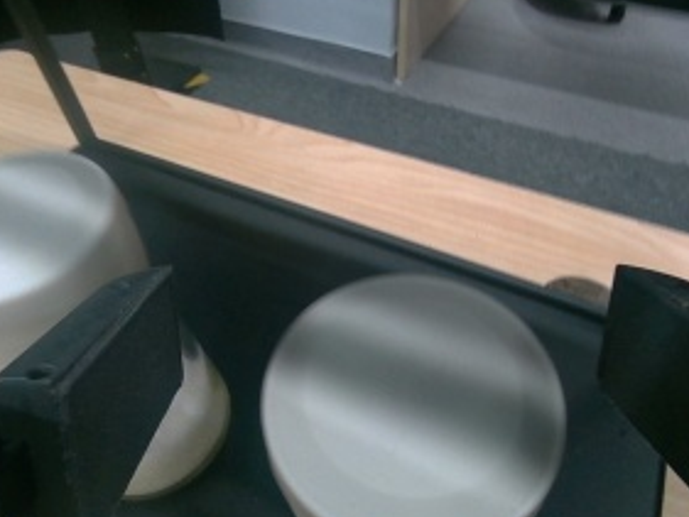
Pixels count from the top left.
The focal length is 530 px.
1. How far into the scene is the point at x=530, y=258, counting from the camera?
317mm
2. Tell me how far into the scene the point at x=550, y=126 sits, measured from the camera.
1572mm
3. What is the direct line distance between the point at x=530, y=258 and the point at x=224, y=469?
206mm
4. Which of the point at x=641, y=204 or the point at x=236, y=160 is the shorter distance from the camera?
the point at x=236, y=160
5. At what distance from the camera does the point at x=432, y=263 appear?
316mm
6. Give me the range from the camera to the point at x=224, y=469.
236mm
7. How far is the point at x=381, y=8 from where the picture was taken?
1597mm
